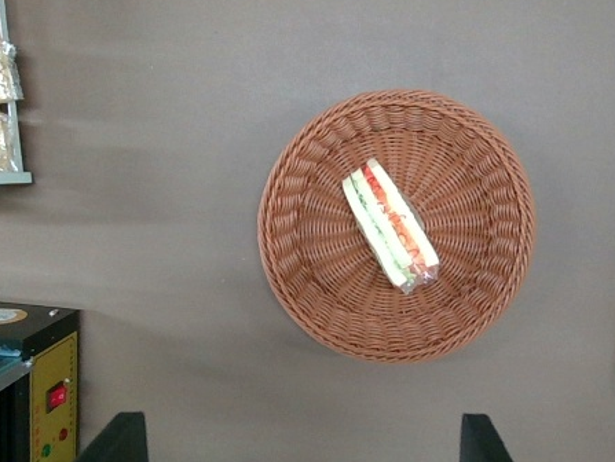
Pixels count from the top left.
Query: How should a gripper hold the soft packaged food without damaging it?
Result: Gently, without squeezing hard
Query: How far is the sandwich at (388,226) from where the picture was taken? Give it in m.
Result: The sandwich at (388,226) is at a depth of 0.526 meters.
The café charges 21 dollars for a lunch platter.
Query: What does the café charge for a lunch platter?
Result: 21 dollars
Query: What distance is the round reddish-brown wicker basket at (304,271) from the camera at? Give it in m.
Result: In this image, the depth of the round reddish-brown wicker basket at (304,271) is roughly 0.616 meters.
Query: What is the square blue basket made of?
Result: It's round and brown, and looks woven
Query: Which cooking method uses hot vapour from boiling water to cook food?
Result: Steaming
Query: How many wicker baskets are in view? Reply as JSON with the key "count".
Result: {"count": 1}
